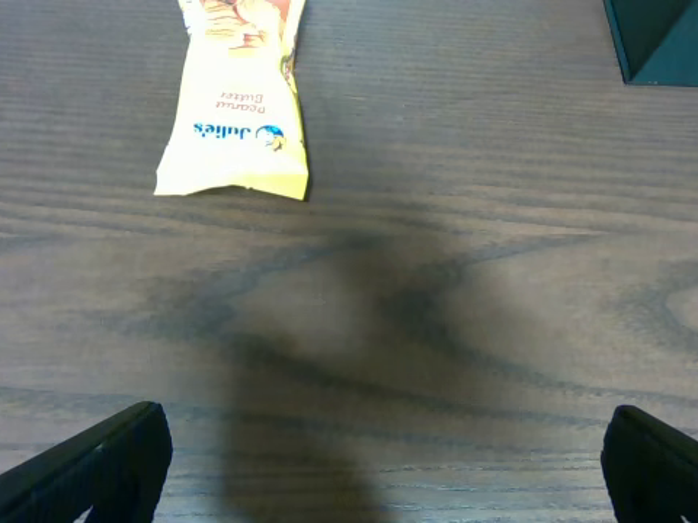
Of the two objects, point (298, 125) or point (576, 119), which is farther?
point (576, 119)

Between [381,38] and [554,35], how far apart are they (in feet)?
0.329

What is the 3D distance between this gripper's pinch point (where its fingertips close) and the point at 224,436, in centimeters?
11.3

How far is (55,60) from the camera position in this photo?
0.251 m

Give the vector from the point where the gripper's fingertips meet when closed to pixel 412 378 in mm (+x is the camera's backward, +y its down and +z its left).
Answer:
(-100, 15, -20)

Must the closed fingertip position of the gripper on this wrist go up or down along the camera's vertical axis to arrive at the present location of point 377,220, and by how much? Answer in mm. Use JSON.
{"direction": "up", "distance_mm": 53}

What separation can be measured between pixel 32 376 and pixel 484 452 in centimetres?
18.2

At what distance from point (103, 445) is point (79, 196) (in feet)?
0.573

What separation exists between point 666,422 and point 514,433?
0.067 meters

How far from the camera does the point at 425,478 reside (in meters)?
0.182

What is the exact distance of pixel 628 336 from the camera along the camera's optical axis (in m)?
0.201

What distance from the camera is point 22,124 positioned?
0.237 meters

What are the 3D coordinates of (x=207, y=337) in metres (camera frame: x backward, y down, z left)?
(-0.201, 0.032, 0.059)

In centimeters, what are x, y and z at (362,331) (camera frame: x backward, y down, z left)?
(-20.2, 3.0, -0.6)

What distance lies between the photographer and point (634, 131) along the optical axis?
0.786 ft

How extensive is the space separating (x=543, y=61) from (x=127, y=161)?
0.224m

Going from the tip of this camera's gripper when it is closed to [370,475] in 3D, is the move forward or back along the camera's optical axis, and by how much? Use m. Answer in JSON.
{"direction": "forward", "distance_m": 0.087}

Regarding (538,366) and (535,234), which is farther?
(535,234)

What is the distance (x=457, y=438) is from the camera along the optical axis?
187 millimetres

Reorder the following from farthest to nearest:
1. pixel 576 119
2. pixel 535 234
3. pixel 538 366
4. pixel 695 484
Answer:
pixel 576 119, pixel 535 234, pixel 538 366, pixel 695 484

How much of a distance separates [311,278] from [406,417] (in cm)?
7.1

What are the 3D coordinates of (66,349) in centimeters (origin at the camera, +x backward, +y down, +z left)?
(-19.9, 3.6, 11.4)

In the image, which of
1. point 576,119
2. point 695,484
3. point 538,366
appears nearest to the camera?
point 695,484

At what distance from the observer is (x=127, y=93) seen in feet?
0.801

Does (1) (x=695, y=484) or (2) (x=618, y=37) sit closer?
(1) (x=695, y=484)

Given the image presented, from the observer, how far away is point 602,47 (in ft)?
0.852

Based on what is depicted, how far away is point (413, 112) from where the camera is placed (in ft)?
0.794
